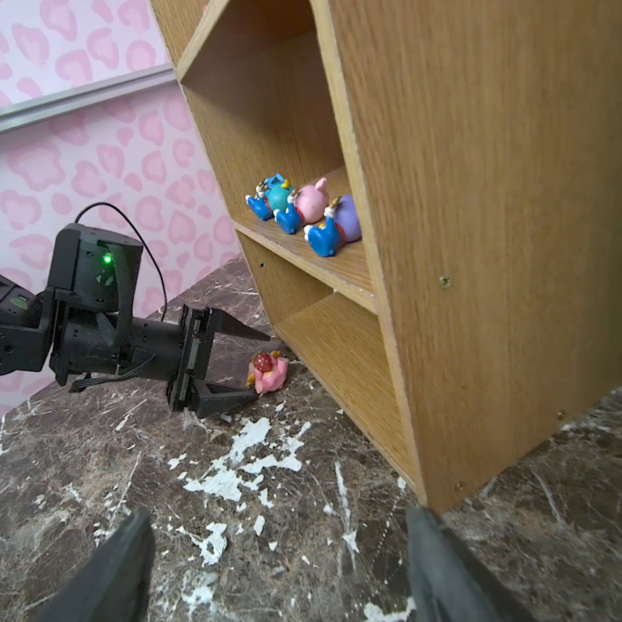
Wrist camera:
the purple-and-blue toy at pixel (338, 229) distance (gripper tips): 7.2 in.
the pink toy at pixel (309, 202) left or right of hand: Right.
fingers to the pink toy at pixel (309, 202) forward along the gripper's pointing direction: 9.8 in.
